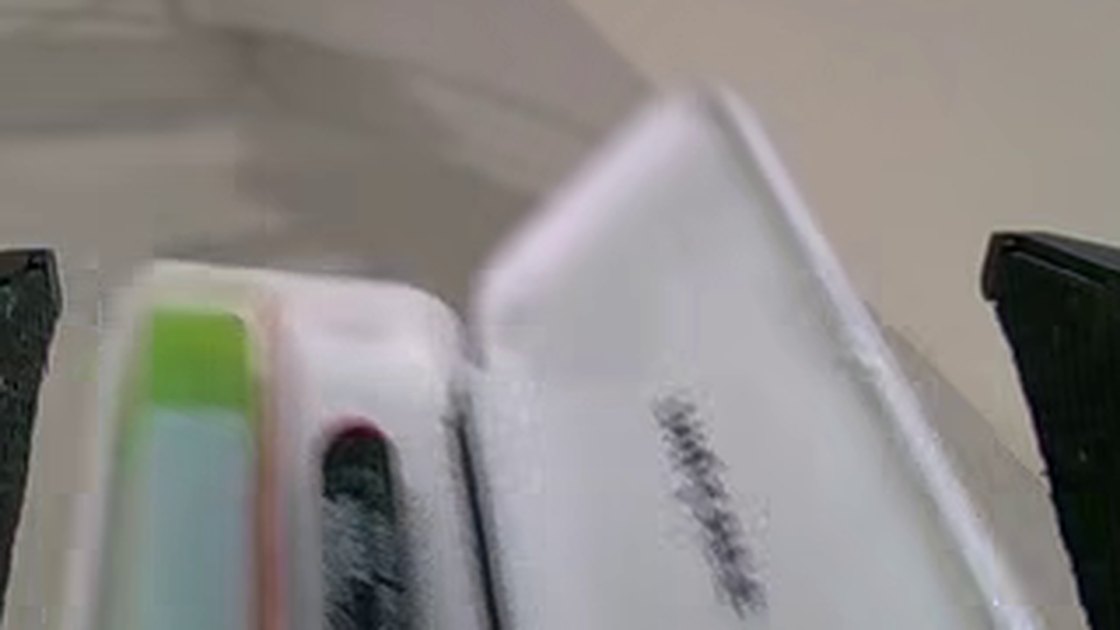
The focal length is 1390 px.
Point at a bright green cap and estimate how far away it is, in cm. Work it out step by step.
Pixel: (197, 362)
Opposite edges: (137, 356), (249, 362)
Span in the image = sqrt((249 - 137)^2 + (362 - 356)^2) = 112 px
Real span ≈ 2.5 cm
Depth = focal length * real span / span in the image = 1390 * 2.5 / 112 = 31.0 cm
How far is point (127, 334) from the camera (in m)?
0.320
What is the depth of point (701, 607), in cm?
24.1
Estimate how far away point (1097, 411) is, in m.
0.088
